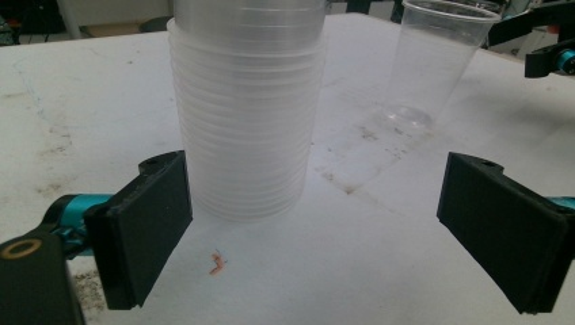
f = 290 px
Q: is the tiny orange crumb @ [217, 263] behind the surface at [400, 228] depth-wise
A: Nope
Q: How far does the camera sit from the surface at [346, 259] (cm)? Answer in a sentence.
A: It's about 14.2 cm away.
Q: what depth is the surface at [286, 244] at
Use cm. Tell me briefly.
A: 14.5 cm or so.
